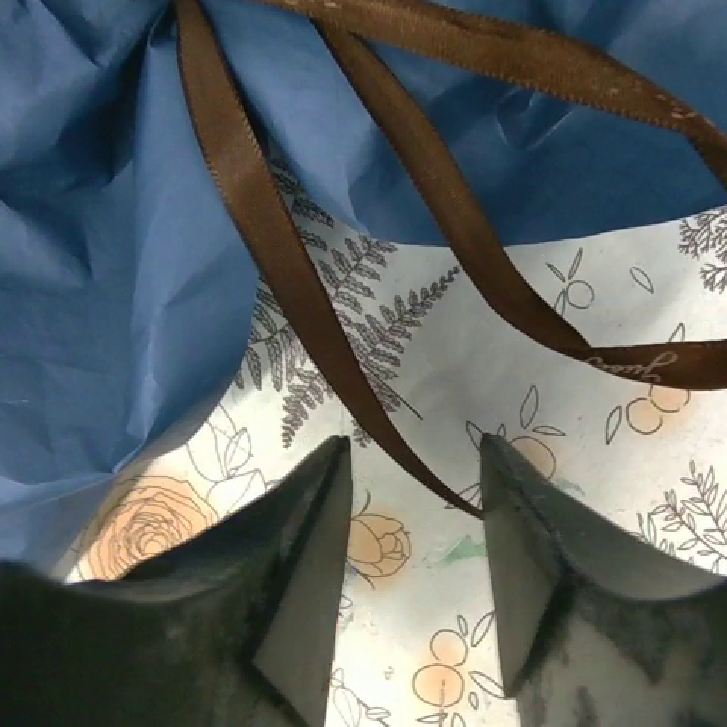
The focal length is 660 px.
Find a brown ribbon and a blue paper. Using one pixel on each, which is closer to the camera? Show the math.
Brown ribbon: pixel (512, 52), depth ≈ 9.0 cm
Blue paper: pixel (12, 271), depth ≈ 11.6 cm
Comparison: 9.0 < 11.6
Closer to the camera: brown ribbon
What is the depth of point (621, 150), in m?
0.100
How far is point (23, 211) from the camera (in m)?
0.116
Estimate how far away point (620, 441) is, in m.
0.156
